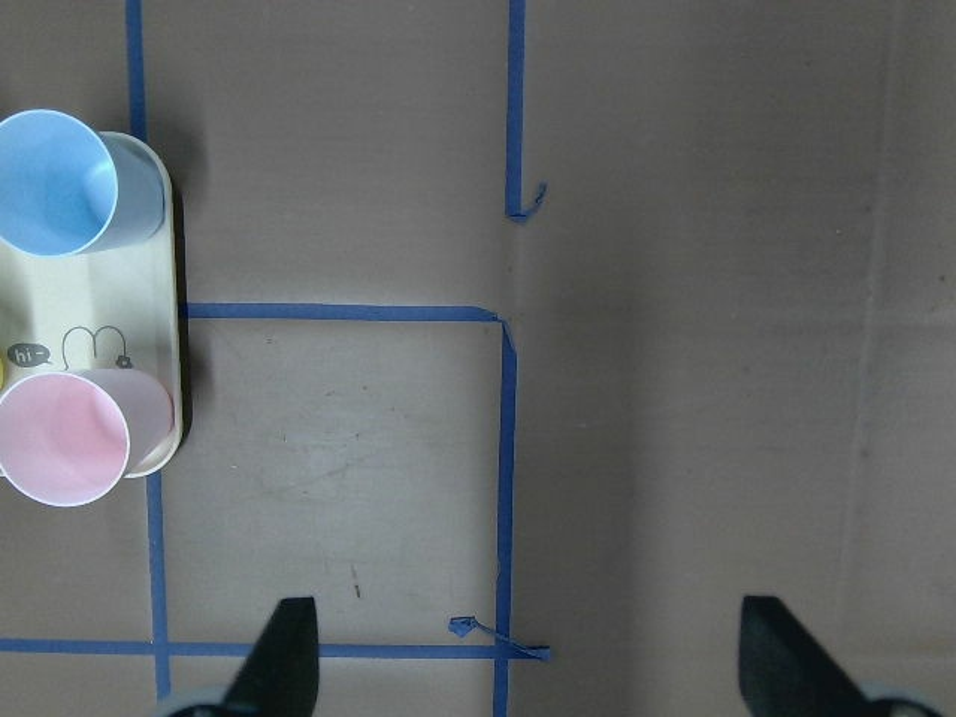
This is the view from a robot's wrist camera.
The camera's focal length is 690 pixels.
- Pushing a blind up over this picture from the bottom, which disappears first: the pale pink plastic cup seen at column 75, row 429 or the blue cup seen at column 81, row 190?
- The pale pink plastic cup
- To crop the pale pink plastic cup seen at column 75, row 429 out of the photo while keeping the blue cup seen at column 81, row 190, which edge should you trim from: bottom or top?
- Bottom
